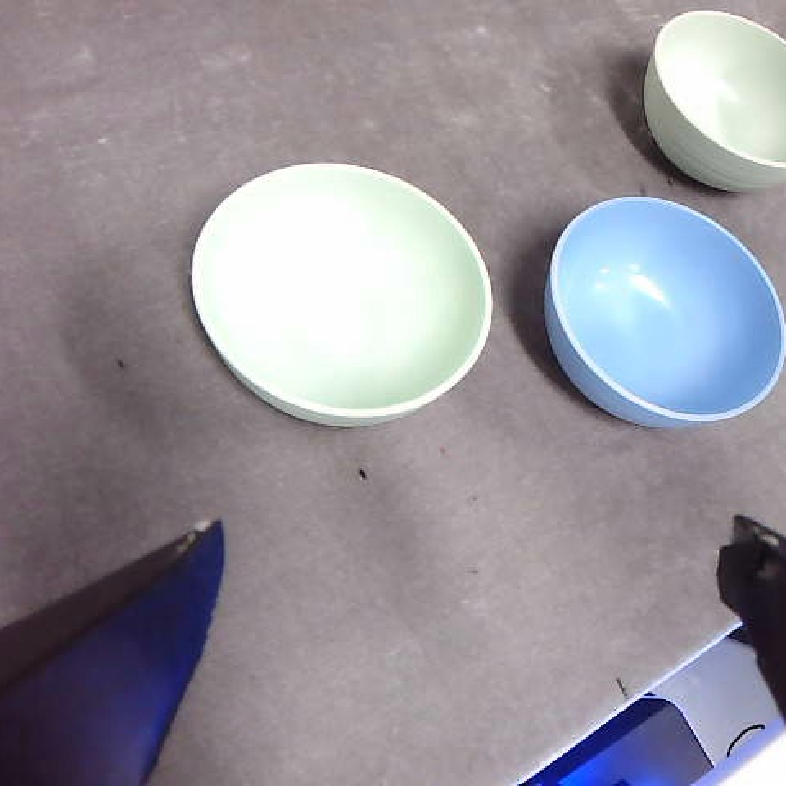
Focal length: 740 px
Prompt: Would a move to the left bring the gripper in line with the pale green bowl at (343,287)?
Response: Yes

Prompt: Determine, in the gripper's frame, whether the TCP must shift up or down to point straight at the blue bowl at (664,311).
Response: Down

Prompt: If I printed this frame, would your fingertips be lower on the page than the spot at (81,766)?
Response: No

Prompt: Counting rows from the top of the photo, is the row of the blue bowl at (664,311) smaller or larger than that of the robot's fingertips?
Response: Smaller

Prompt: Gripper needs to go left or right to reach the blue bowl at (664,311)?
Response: Right

